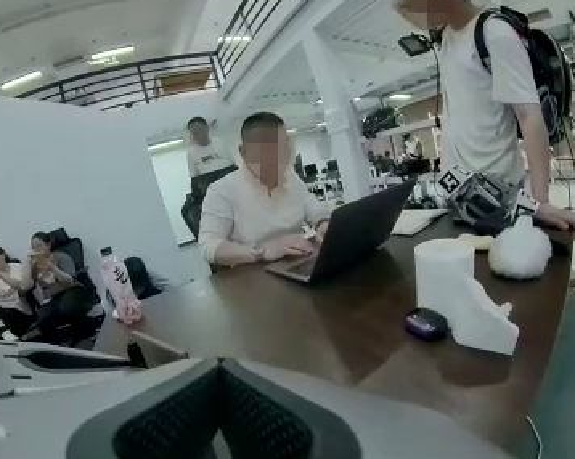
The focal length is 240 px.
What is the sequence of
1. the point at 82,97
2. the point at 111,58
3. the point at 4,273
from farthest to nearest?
the point at 111,58, the point at 82,97, the point at 4,273

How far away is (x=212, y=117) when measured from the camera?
3.99 meters

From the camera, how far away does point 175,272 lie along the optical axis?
237.4cm

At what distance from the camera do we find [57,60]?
3.45 metres

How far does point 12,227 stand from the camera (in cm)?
140.2

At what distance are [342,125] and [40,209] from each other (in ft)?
9.96

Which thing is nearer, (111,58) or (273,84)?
(273,84)

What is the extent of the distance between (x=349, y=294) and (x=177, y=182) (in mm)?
4598

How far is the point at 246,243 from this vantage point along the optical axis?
90.4 cm

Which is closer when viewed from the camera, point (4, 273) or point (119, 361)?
point (119, 361)

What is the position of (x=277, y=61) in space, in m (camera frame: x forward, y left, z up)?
(2.670, 0.047, 2.029)

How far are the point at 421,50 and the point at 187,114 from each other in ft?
12.67

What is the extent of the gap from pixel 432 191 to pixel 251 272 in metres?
2.25

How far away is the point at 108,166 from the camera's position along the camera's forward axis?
1982 mm

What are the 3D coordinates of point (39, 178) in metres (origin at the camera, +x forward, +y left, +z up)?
(1.562, 2.323, 0.535)

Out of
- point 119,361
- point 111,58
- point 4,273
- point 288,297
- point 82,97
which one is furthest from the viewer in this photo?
point 111,58

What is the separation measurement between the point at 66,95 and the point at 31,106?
6.453 ft

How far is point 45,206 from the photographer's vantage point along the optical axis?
1.61 m

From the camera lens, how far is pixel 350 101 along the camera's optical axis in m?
2.29

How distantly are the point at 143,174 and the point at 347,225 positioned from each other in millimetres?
2413

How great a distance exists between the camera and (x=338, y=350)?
341mm

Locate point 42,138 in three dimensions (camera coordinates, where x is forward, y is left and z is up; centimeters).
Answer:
(155.5, 231.4, 95.2)

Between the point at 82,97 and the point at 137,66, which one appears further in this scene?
the point at 137,66
